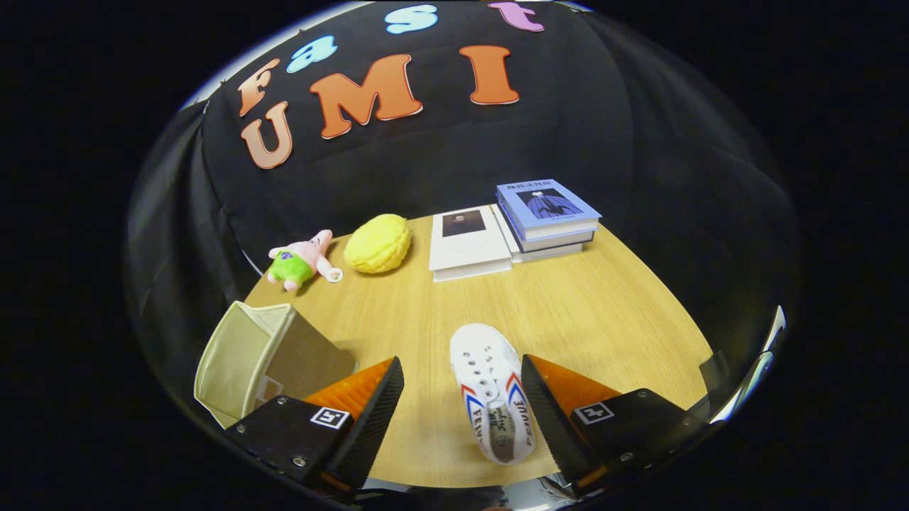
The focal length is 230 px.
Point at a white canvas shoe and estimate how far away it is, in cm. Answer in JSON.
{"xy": [484, 355], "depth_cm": 25.6}
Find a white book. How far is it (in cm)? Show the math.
Pixel: (469, 249)
Endpoints: (430, 249), (502, 236)
Span in pixels = √((502 − 430)² + (249 − 236)²) = 73 px
True span ≈ 15.6 cm
Distance from the camera = focal length × true span / span in pixels = 230 × 15.6 / 73 = 49.2 cm
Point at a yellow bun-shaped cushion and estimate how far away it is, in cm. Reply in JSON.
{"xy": [377, 247], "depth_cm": 46.0}
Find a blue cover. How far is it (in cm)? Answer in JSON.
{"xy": [541, 203], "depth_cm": 44.7}
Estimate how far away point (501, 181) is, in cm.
72.7
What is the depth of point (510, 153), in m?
0.662
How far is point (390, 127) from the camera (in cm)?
58.3
